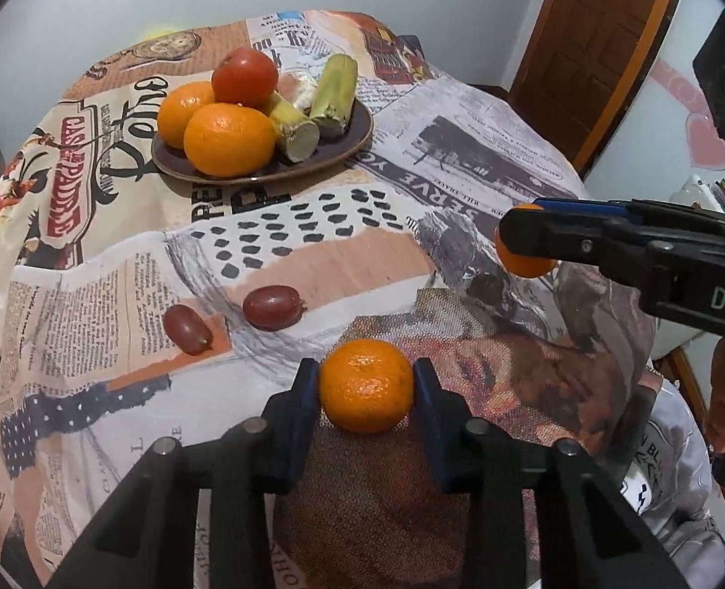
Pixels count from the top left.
1. What distance separates point 373,355 from the camera in mm? No need to be exact.
112
2. Hey, which is nearer the camera, point 490,431 or point 349,78?
point 490,431
3. what depth is point 541,188 at
Measure in mm. No need to be exact.
247
4. Farther one, point 225,253 or point 364,71?
point 364,71
